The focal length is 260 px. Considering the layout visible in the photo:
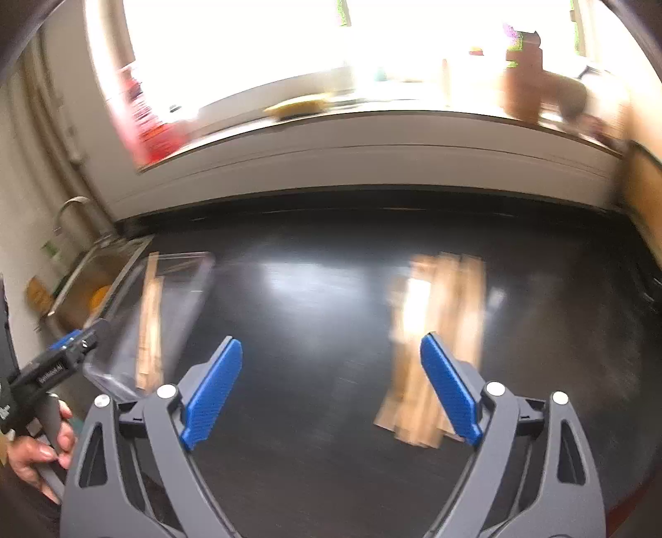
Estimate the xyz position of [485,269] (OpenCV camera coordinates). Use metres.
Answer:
(0.216, -0.003, 0.312)

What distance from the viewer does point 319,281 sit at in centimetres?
35.3

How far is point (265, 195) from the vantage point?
0.482 metres

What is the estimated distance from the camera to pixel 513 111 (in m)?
0.264

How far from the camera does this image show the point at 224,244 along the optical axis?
1.511 feet

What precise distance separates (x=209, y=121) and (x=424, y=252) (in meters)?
0.525

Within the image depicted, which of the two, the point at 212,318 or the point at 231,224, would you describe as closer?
the point at 212,318

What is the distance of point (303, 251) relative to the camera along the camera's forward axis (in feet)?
1.315

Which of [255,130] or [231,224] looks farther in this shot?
[231,224]

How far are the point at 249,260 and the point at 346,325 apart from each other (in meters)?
0.211

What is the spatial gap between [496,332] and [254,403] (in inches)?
11.43

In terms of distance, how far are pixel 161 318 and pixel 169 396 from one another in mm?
380

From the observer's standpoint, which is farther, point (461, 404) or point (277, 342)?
point (277, 342)

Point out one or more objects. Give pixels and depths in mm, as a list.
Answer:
- white tiled ledge [372,145]: 374 mm
- yellow sponge [298,109]: 360 mm

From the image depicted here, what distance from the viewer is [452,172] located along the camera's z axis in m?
0.372

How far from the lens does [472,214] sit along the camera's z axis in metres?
0.393

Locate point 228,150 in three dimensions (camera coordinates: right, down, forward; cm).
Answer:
(-20.4, -23.7, 42.4)

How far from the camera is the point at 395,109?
12.69 inches
